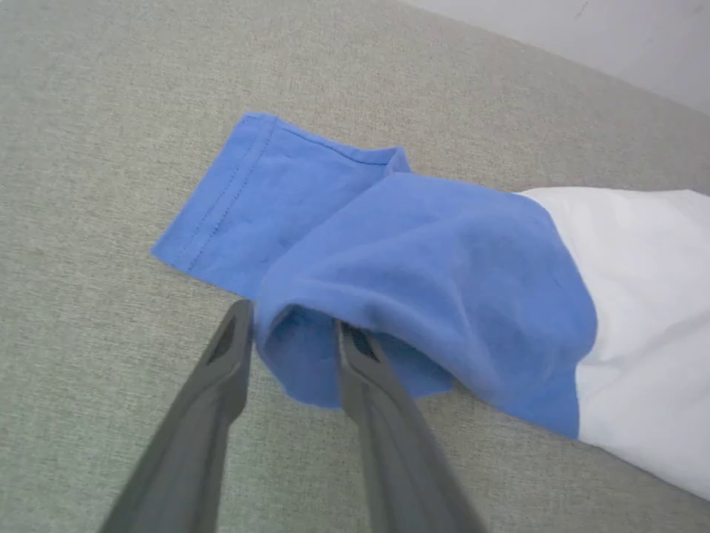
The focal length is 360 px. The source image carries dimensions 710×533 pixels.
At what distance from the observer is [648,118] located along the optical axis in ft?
1.131

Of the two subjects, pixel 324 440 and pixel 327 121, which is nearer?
pixel 324 440

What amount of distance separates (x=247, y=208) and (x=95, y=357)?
0.096 m

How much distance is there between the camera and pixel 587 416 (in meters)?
0.174

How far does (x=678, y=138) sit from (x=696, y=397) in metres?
0.270

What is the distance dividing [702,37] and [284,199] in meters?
0.624

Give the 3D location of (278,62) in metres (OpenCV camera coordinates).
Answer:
(-0.052, -0.138, 0.239)

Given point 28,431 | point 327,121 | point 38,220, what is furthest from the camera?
point 327,121

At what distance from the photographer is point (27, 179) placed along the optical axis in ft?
0.536

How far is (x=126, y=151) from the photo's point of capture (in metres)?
0.182

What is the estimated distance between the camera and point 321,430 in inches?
6.21

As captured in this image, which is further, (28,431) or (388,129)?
(388,129)

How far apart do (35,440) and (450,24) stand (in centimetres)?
40.9

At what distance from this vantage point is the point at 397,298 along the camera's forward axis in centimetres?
9.9

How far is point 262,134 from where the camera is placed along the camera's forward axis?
199 mm

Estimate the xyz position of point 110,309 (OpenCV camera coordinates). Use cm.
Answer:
(-10.8, 2.0, 15.0)

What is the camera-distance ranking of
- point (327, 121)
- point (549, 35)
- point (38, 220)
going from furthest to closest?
1. point (549, 35)
2. point (327, 121)
3. point (38, 220)

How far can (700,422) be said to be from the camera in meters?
0.177

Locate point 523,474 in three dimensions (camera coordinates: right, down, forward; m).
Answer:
(0.075, 0.094, 0.176)

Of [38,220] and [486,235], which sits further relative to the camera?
[38,220]

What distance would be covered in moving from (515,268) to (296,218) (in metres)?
0.102

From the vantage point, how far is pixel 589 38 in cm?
50.1

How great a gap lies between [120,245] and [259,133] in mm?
94
